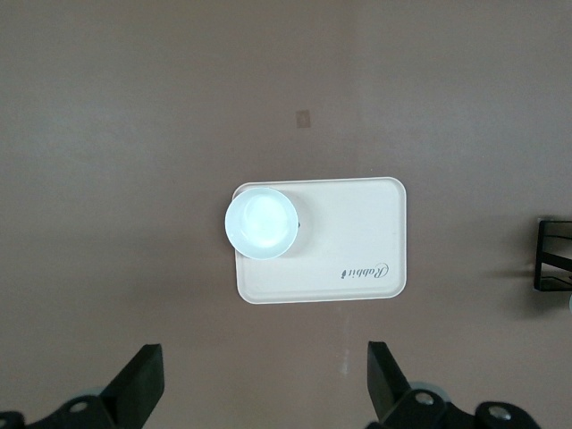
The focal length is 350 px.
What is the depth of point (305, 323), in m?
0.642
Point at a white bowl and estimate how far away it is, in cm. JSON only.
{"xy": [261, 221], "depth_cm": 60.0}
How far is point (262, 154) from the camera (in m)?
0.605
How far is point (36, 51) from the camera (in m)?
0.581
